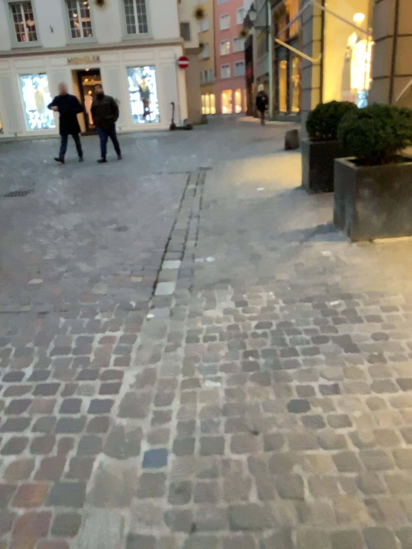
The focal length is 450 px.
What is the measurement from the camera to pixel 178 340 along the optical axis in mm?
2463

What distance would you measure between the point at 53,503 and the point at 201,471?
0.50 metres

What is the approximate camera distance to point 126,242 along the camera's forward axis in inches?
164

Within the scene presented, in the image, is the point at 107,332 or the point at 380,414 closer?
the point at 380,414

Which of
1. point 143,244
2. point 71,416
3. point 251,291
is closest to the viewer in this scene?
point 71,416

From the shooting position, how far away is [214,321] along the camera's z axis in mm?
2633

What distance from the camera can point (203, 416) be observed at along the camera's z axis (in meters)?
1.85

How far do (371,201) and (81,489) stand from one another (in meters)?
3.04

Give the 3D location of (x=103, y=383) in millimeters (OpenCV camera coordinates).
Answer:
(-478, 541, 2117)

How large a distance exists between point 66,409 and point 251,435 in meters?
0.80

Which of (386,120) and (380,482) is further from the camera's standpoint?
(386,120)

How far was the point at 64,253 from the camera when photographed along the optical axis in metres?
3.97

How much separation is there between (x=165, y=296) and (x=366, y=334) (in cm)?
132

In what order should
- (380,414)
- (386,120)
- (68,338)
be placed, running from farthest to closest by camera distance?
(386,120)
(68,338)
(380,414)

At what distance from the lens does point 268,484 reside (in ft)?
4.95

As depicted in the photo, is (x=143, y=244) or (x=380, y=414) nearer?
(x=380, y=414)

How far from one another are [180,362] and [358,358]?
0.86m

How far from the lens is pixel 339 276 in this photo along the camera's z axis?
10.1ft

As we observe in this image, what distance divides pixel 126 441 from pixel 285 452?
23.9 inches

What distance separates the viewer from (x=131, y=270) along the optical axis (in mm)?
3502

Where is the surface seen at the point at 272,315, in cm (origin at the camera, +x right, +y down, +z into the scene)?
(39, 27, 264)

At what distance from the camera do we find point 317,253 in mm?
3582

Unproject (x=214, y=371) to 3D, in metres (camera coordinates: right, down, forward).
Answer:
(0.05, 0.49, 2.16)
